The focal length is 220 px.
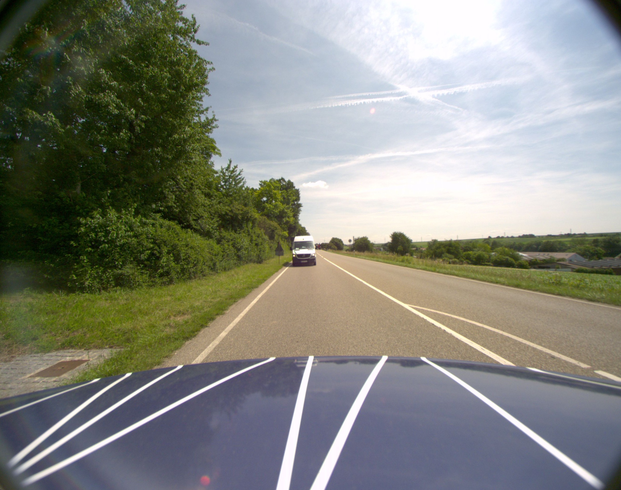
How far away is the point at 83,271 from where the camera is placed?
6275 mm

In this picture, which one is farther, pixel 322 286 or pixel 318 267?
pixel 318 267

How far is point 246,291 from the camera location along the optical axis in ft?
26.8

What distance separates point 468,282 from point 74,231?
588 inches

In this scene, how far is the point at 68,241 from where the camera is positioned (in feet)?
21.8

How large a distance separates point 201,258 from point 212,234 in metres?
4.34

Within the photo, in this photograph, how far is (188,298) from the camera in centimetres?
688

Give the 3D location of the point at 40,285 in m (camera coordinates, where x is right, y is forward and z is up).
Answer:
(-7.67, 6.17, -1.07)

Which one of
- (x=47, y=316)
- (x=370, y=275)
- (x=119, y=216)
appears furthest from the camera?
(x=370, y=275)

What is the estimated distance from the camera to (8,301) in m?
5.50

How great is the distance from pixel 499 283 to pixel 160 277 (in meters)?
13.5

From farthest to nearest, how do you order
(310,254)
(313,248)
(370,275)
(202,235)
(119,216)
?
(313,248)
(310,254)
(202,235)
(370,275)
(119,216)

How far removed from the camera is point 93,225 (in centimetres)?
638

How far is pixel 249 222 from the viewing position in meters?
18.8

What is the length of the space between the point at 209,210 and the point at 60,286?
975 cm

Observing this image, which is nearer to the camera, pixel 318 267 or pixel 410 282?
pixel 410 282

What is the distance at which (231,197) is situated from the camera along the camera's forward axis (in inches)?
716

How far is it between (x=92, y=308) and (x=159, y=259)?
2.74 meters

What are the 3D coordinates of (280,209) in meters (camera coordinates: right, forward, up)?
(-6.26, 44.36, 7.66)

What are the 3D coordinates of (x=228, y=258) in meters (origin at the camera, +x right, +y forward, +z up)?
(-5.42, 14.22, -0.72)

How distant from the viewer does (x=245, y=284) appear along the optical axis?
370 inches

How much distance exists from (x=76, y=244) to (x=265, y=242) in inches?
719

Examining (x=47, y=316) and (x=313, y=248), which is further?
(x=313, y=248)
